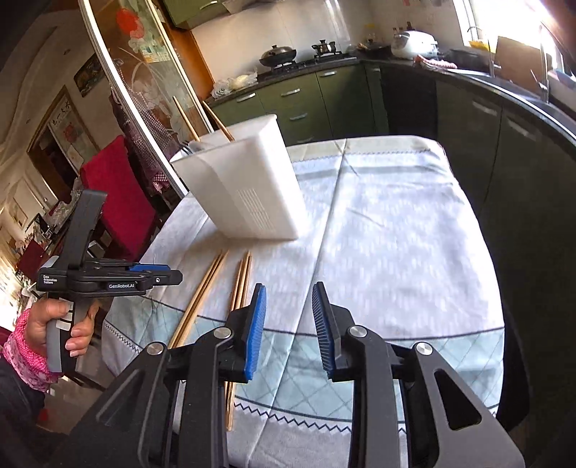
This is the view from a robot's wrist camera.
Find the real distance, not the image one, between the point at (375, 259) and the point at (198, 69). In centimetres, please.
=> 209.4 centimetres
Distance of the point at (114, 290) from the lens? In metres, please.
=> 0.153 metres
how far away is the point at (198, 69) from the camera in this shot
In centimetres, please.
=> 141.6 centimetres
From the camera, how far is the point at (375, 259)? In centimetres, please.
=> 24.4 centimetres
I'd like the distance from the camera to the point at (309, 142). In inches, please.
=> 69.2 inches
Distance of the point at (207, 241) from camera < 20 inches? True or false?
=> true
